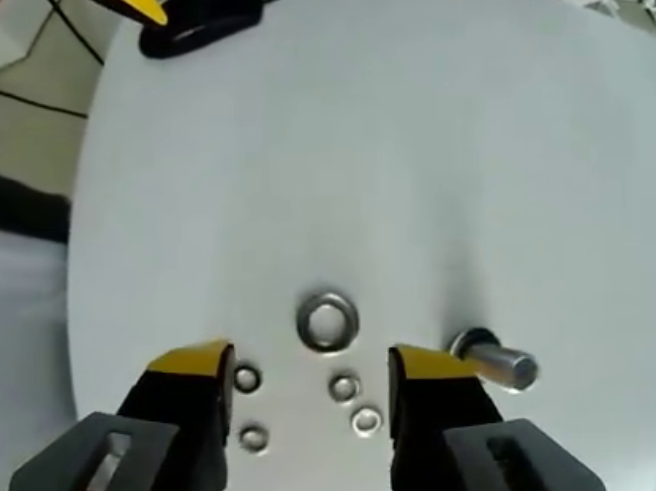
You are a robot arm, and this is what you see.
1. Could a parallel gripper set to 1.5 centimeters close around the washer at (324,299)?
no
